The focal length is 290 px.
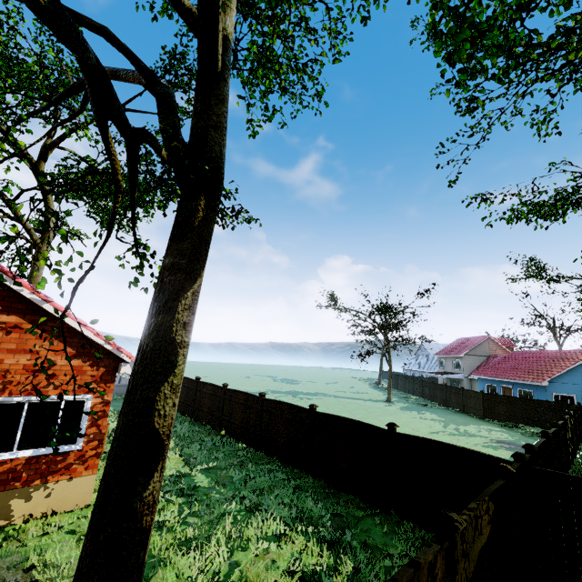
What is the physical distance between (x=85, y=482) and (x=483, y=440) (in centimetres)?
2141

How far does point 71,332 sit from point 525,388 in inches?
1425

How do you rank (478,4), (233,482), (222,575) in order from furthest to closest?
(233,482), (222,575), (478,4)

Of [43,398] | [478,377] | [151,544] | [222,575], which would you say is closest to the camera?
[43,398]

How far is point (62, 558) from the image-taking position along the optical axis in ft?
19.0

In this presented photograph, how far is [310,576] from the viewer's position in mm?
5535

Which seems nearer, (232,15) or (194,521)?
(232,15)

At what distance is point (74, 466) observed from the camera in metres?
7.78

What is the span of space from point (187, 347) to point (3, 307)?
5830mm

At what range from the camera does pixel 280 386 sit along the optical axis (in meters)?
43.2

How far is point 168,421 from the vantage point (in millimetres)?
4590

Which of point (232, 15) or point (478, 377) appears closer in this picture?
point (232, 15)

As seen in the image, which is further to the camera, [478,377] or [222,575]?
[478,377]

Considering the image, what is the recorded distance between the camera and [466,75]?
7469 millimetres

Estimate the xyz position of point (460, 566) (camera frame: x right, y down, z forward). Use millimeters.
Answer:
(2125, 3458, 3646)

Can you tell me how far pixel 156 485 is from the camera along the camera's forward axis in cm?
443

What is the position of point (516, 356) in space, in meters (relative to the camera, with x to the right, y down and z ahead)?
(26.68, 7.71, 34.50)

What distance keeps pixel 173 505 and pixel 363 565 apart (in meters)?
5.29

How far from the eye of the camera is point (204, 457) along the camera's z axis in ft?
38.6

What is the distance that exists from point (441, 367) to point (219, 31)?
182 feet

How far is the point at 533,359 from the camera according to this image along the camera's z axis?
3098cm

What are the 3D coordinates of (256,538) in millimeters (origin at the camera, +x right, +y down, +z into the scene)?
(-830, 6034, 7086)

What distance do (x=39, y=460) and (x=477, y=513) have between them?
968 centimetres
